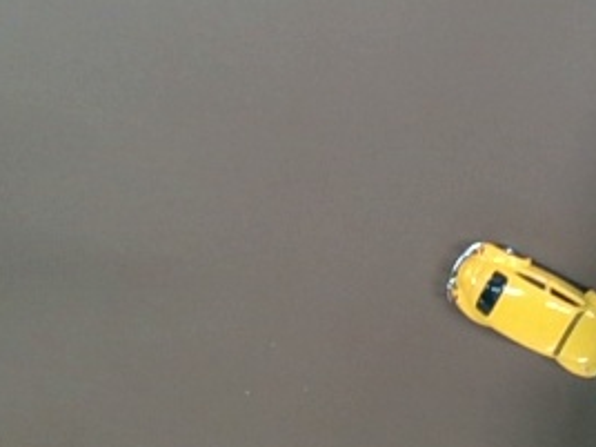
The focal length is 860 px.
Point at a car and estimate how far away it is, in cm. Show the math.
Position in the image: (539, 308)
Endpoints: (517, 343), (554, 274)
Apparent size = √((554 - 517)² + (343 - 274)²) = 78 px
Physical size ≈ 4.5 cm
Depth = focal length · physical size / apparent size = 860 · 4.5 / 78 = 49.6 cm
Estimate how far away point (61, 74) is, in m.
0.51
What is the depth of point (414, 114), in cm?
50.5
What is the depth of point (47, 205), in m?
0.52
